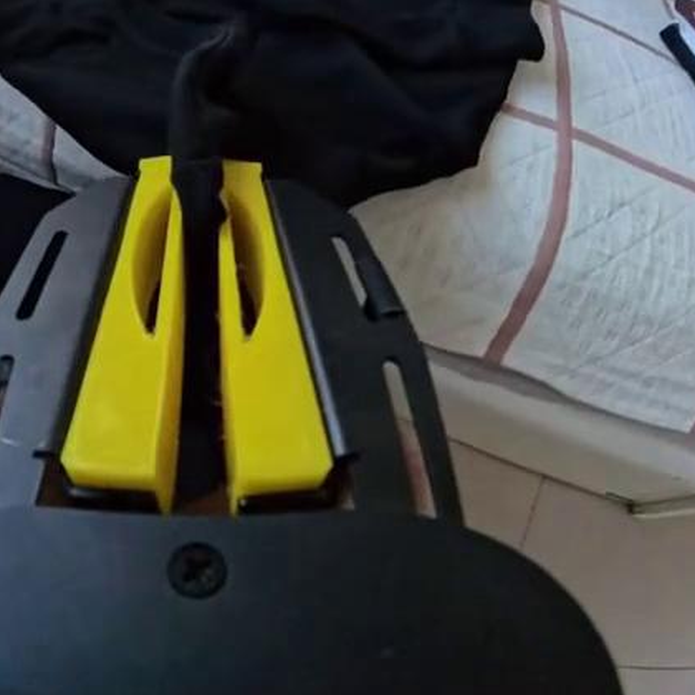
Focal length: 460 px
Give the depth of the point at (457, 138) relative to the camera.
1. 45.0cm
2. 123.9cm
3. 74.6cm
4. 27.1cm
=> 4. 27.1cm
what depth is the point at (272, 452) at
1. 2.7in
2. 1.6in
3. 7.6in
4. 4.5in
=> 1. 2.7in
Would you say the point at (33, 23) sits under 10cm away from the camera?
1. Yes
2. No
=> 2. No
